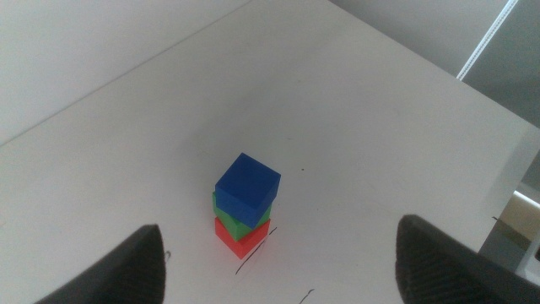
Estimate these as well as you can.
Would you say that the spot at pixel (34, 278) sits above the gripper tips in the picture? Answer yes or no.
No

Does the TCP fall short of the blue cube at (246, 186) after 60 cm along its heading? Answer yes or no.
No

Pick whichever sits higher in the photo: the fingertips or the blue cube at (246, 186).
The blue cube at (246, 186)

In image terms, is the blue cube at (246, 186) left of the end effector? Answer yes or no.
Yes

